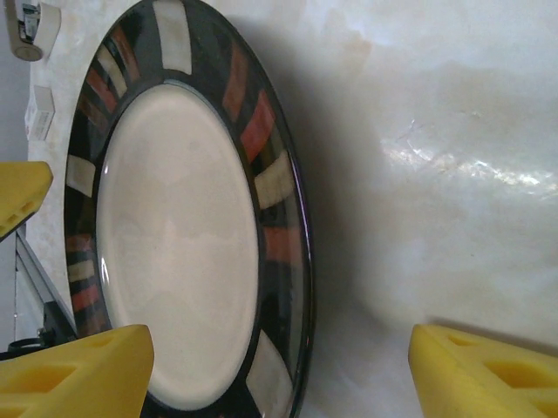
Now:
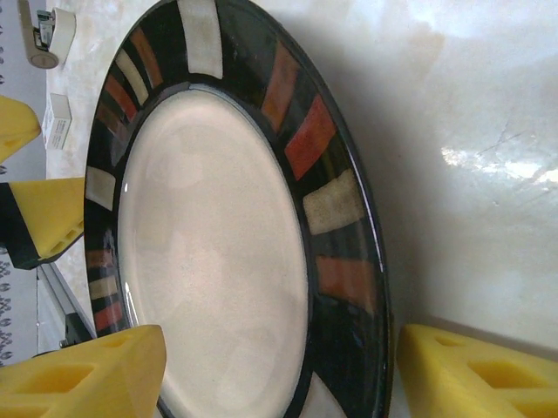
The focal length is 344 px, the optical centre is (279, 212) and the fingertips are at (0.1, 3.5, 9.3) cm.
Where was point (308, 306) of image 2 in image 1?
[257, 274]
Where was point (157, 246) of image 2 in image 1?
[133, 229]
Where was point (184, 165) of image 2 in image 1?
[158, 153]
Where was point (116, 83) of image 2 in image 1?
[97, 76]
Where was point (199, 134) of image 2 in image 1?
[171, 124]
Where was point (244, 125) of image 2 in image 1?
[209, 116]
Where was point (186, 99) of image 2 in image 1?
[160, 93]
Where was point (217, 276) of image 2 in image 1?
[185, 255]
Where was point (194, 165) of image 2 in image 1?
[167, 152]
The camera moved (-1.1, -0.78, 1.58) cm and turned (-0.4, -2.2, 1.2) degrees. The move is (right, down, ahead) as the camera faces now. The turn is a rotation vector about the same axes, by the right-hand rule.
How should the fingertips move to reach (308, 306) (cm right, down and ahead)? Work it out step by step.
In image 1: (257, 274)
Lens distortion: small
Without the rotation = (257, 274) rotated by (0.4, 2.2, -1.2) degrees = (272, 272)
Shift in x = 272 - 308 = -36 px
Pixels from centre = 272 - 279 = -7 px
Depth = (focal length * move right - pixels from centre * move ahead) / shift = (344 * (-1.1) - (-7) * 1.58) / (-36) = (-378.4 - (-11.06)) / (-36) = -367.34 / (-36) = 10.2 cm
Right of the camera = (x - centre x) * depth / focal length = (308 - 279) * 10.2 / 344 = 0.9 cm
Down from the camera = (y - centre y) * depth / focal length = (306 - 212) * 10.2 / 344 = 2.8 cm
Offset = (right, down, depth) - fingertips = (0.9, 2.8, 10.2) - (0.1, 3.5, 9.3) = (0.8, -0.7, 0.9) cm
Between the fingers? maybe
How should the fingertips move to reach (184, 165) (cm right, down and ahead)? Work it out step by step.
In image 1: (158, 153)
Lens distortion: small
Without the rotation = (158, 153) rotated by (0.4, 2.2, -1.2) degrees = (171, 154)
Shift in x = 171 - 184 = -13 px
Pixels from centre = 171 - 279 = -108 px
Depth = (focal length * move right - pixels from centre * move ahead) / shift = (344 * (-1.1) - (-108) * 1.58) / (-13) = (-378.4 - (-170.64)) / (-13) = -207.76 / (-13) = 16.0 cm
Right of the camera = (x - centre x) * depth / focal length = (184 - 279) * 16.0 / 344 = -4.4 cm
Down from the camera = (y - centre y) * depth / focal length = (165 - 212) * 16.0 / 344 = -2.2 cm
Offset = (right, down, depth) - fingertips = (-4.4, -2.2, 16.0) - (0.1, 3.5, 9.3) = (-4.5, -5.7, 6.7) cm
Between the fingers? no
